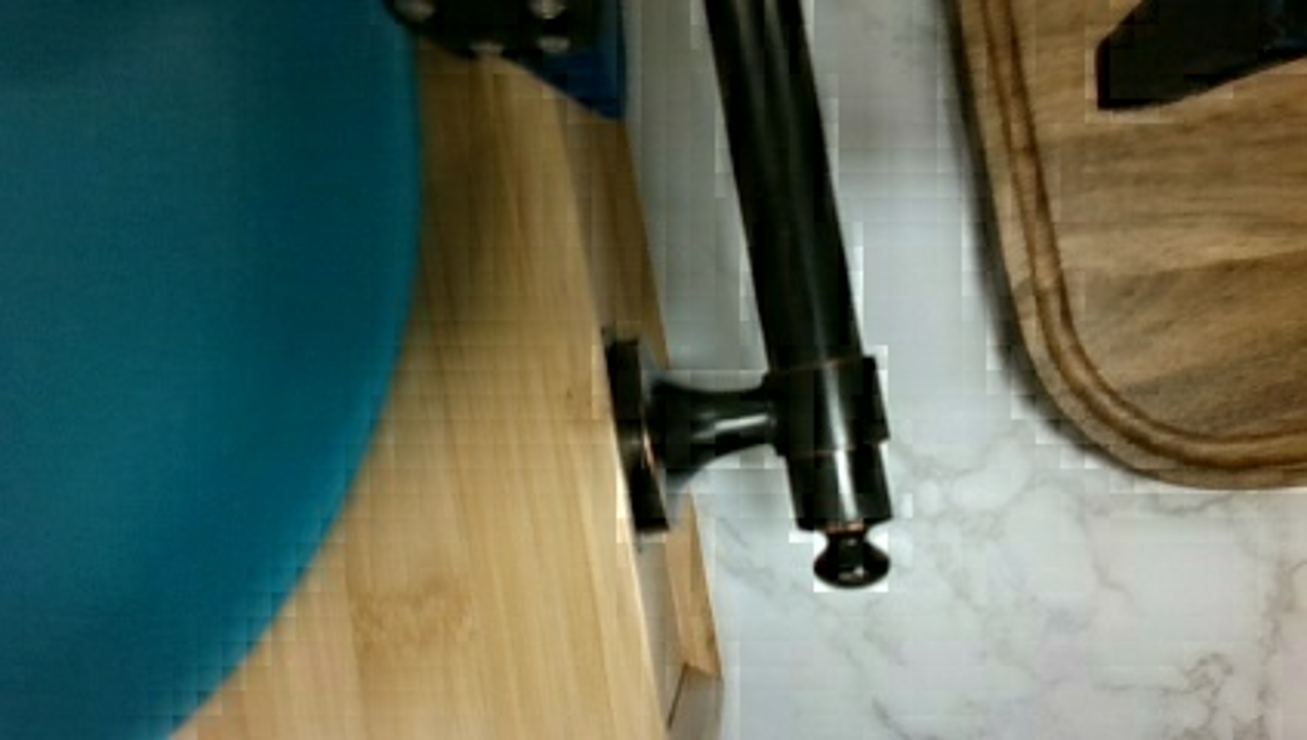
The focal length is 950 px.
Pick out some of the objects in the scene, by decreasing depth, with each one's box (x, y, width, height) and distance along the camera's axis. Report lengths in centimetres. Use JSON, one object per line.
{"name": "wooden cutting board", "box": [956, 0, 351, 487], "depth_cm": 26.9}
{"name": "black metal handle", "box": [607, 0, 284, 586], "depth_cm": 20.1}
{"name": "blue round plate", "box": [0, 0, 419, 737], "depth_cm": 16.6}

